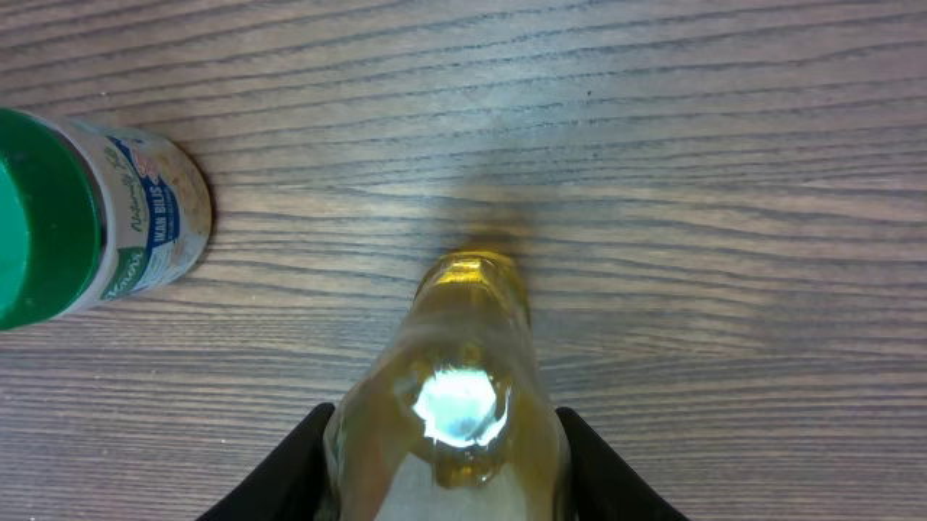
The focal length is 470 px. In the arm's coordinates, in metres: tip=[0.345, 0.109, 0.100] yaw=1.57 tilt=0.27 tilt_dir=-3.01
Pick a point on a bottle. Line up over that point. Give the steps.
Bottle: at (445, 439)
Going straight down, the gripper lands at: (458, 430)
Offset right in the image: about -0.001 m
Offset up in the image: about 0.009 m
Image right, in the arm's axes = (cos(yaw), sin(yaw)) = (cos(1.57), sin(1.57)) = (0.001, 1.000)
Image up, in the arm's axes = (-sin(yaw), cos(yaw)) = (-1.000, 0.001)
Move = offset right * image right + offset up * image up = -0.001 * (0.001, 1.000) + 0.009 * (-1.000, 0.001) = (-0.009, -0.001) m
New position = tip + move = (0.345, 0.109) + (-0.009, -0.001) = (0.336, 0.108) m
Length of the move = sqrt((-0.009)^2 + (-0.001)^2) = 0.009 m
Already lined up (within 0.02 m)? 0.009 < 0.02, so yes
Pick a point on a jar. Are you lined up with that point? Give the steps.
Jar: at (105, 194)
Going straight down, the gripper lands at: (458, 430)
Offset right in the image: about -0.110 m
Offset up in the image: about 0.046 m
Image right, in the arm's axes = (cos(yaw), sin(yaw)) = (cos(1.57), sin(1.57)) = (0.001, 1.000)
Image up, in the arm's axes = (-sin(yaw), cos(yaw)) = (-1.000, 0.001)
Move = offset right * image right + offset up * image up = -0.110 * (0.001, 1.000) + 0.046 * (-1.000, 0.001) = (-0.046, -0.110) m
New position = tip + move = (0.345, 0.109) + (-0.046, -0.110) = (0.299, -0.001) m
Length of the move = sqrt((-0.046)^2 + (-0.110)^2) = 0.119 m
Lined up (within 0.02 m)? 0.119 >= 0.02, so no
